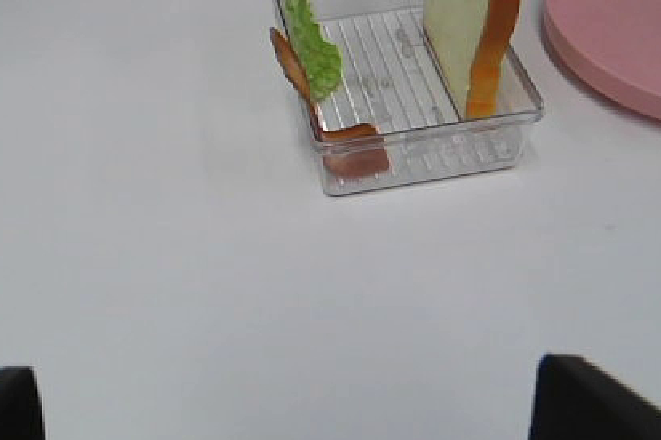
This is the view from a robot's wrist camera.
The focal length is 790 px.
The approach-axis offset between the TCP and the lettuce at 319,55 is 407mm.
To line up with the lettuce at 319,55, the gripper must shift right.
